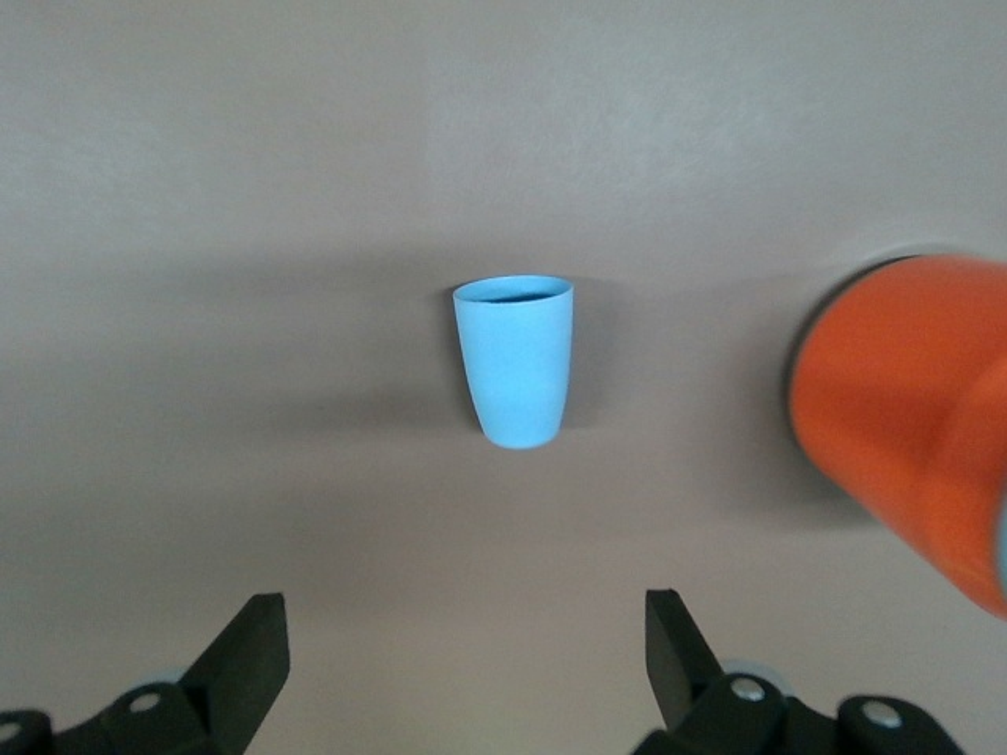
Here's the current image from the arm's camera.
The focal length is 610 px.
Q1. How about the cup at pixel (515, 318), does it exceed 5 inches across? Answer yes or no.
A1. No.

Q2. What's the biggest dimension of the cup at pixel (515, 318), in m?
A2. 0.120 metres end to end.

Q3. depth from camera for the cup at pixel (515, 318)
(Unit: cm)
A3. It's about 36.5 centimetres away.

